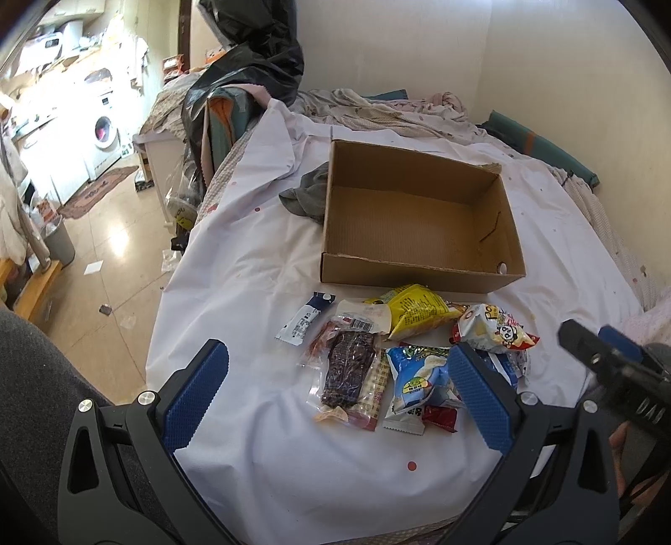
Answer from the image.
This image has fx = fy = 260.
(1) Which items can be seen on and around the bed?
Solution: An open cardboard box, several colourful snack packets, a white sheet, a grey cloth and a black plastic bag can be seen.
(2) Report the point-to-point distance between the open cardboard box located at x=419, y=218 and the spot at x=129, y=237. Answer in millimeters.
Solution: I get 1409 millimetres.
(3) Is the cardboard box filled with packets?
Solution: No, it is empty.
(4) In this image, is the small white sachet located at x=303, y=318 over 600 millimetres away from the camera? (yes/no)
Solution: No
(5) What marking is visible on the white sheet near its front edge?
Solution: There is a small red spot on the white sheet.
